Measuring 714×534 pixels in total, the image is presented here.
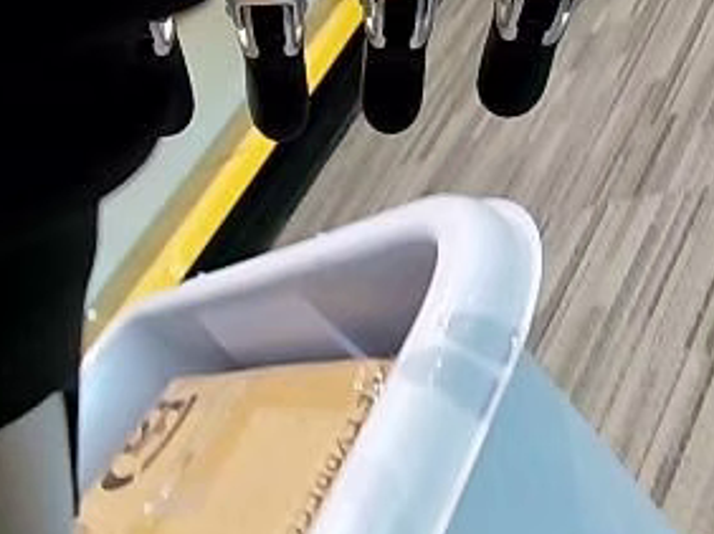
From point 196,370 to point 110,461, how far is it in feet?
0.22

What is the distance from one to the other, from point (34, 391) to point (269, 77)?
112 millimetres

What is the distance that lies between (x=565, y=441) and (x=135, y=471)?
26.7cm

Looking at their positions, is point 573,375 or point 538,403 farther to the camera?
point 573,375

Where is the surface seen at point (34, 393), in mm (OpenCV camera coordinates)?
(-26, 10, 66)

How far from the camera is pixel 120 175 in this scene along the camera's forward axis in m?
0.06

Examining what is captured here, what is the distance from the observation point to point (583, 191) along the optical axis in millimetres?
941

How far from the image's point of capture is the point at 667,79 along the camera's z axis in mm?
954

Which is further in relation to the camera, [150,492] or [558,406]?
[150,492]

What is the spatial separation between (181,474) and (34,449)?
12.34 inches

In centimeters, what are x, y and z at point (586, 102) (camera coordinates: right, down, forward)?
(30.6, -22.0, 106.0)

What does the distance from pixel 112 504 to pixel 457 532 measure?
0.27 metres

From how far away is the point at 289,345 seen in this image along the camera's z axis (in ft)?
1.18

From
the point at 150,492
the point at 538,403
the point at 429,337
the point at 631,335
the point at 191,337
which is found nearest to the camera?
the point at 429,337

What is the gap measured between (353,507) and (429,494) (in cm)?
1.6

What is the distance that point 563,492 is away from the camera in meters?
0.21

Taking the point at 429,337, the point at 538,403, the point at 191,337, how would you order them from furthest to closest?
the point at 191,337 → the point at 538,403 → the point at 429,337

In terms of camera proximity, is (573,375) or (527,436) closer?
(527,436)

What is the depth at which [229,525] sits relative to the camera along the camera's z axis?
30.4 cm

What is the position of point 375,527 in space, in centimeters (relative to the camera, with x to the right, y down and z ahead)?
(0.4, 5.3, 16.2)

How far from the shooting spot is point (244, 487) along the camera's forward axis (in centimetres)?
31.3

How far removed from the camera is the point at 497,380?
0.572 ft

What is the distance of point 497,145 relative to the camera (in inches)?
45.75
